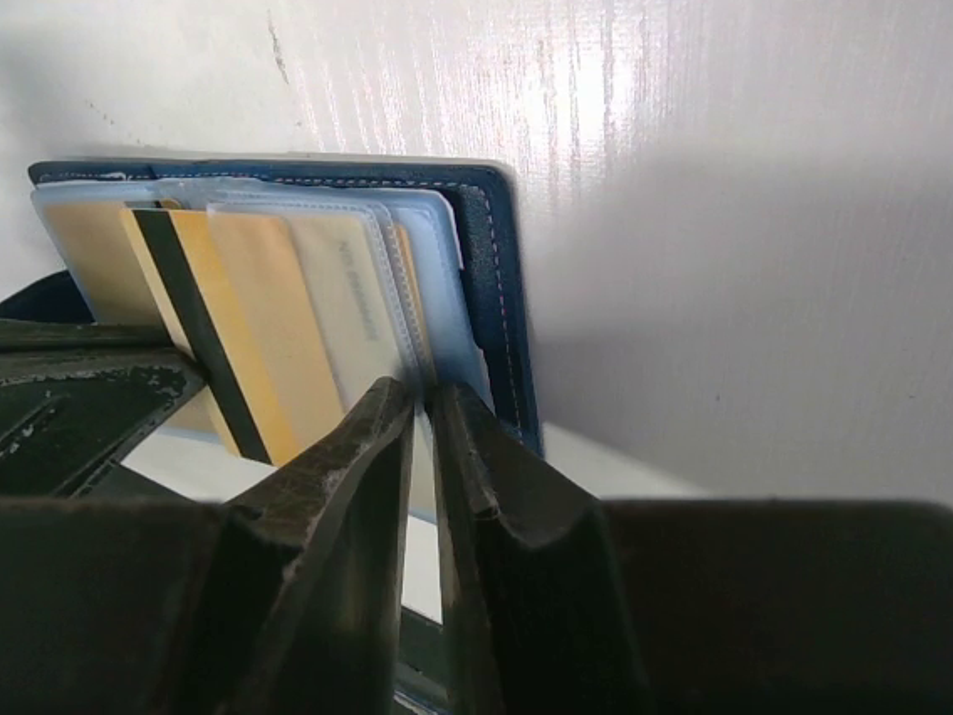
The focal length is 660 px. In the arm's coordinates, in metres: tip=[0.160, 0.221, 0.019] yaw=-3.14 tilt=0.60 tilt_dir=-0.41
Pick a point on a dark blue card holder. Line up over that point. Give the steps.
Dark blue card holder: pixel (475, 190)
Going straight down, the gripper lands at: (426, 394)
Gap right in the image ≈ 0.007 m
Gap up in the image ≈ 0.051 m
Image right, in the arm's axes = (cos(yaw), sin(yaw)) = (cos(-3.14), sin(-3.14)) = (-1.000, -0.002)
Image up, in the arm's axes = (-sin(yaw), cos(yaw)) = (0.002, -1.000)
Move = gap right · image right + gap up · image up = 0.007 · (-1.000, -0.002) + 0.051 · (0.002, -1.000) = (-0.007, -0.051) m
New position = tip + move = (0.160, 0.221) + (-0.007, -0.051) = (0.153, 0.170) m
Length of the move = √((-0.007)² + (-0.051)²) = 0.051 m
Lined up before moving (within 0.02 m)? 0.051 ≥ 0.02, so no
